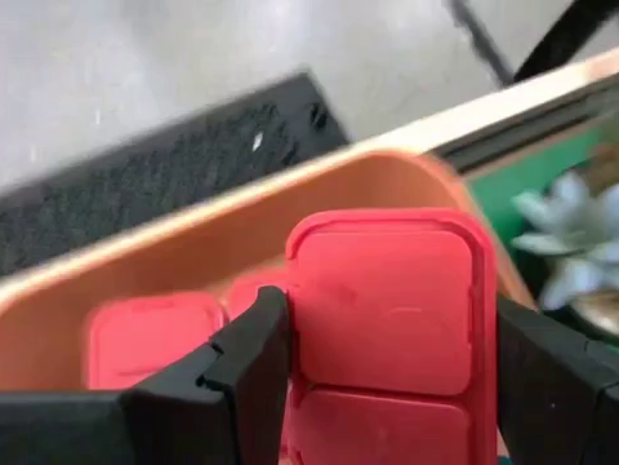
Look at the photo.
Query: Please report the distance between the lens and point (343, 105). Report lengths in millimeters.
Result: ~1170 millimeters
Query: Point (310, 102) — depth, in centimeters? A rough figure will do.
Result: ~54 centimeters
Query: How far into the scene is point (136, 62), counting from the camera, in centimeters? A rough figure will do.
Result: ~123 centimeters
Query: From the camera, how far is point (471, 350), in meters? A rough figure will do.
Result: ~0.08 meters
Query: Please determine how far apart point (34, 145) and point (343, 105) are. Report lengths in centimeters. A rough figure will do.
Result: ~83 centimeters
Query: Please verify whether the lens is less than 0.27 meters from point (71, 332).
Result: yes
